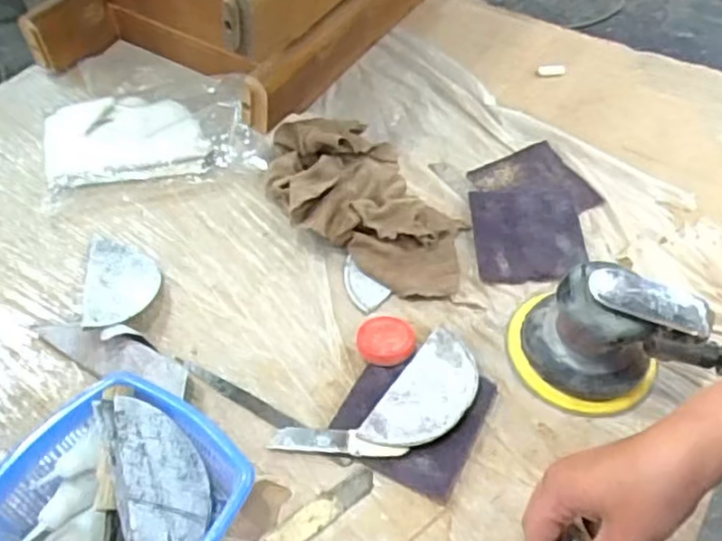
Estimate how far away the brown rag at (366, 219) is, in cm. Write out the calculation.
Edges: (272, 141), (460, 272)
Physical size ≈ 21.2 cm
Size in the image = √((460 − 272)² + (272 − 141)²) = 229 px
Focal length ≈ 700 px
Depth = focal length × physical size / size in the image = 700 × 21.2 / 229 = 64.8 cm
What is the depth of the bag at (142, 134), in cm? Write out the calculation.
Edges: (44, 175), (263, 136)
Physical size ≈ 23.2 cm
Size in the image = √((263 − 44)² + (175 − 136)²) = 222 px
Depth = focal length × physical size / size in the image = 700 × 23.2 / 222 = 73.2 cm
